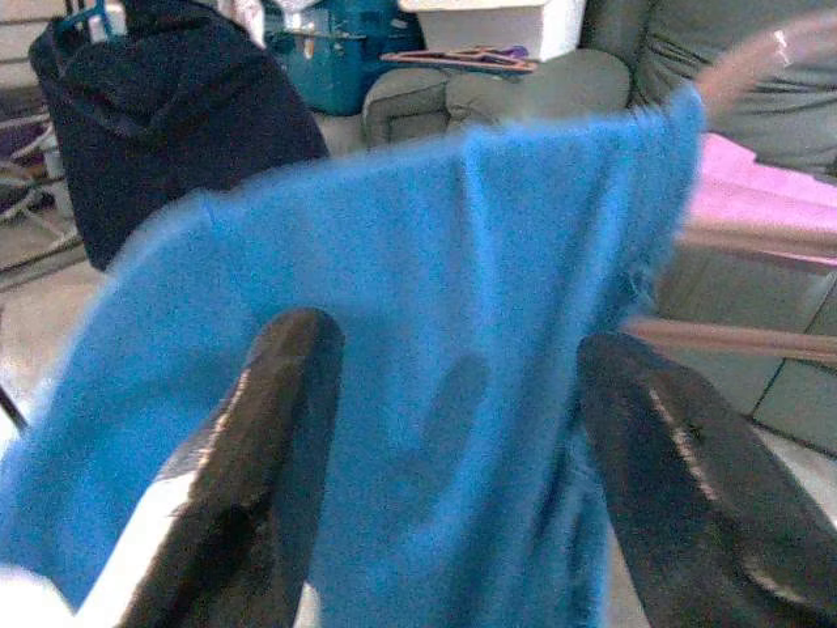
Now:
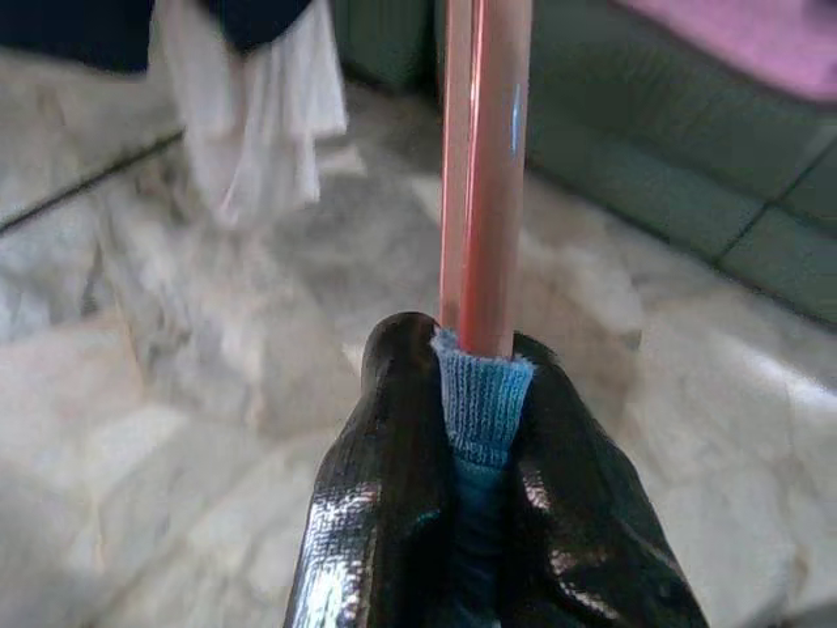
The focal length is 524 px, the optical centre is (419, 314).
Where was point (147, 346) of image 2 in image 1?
hidden
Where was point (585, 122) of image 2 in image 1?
hidden
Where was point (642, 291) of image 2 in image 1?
hidden
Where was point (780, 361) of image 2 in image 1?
out of view
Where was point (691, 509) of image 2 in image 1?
out of view
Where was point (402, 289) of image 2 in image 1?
hidden
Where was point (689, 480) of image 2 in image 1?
out of view
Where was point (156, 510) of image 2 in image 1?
out of view
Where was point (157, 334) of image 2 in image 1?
hidden
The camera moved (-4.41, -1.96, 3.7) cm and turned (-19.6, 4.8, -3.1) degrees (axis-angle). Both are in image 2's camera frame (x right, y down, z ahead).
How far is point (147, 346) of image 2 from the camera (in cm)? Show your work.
In image 1: hidden, so can't triangulate
Depth: about 86.7 cm
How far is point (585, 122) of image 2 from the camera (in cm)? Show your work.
In image 1: hidden, so can't triangulate
Depth: about 98.0 cm
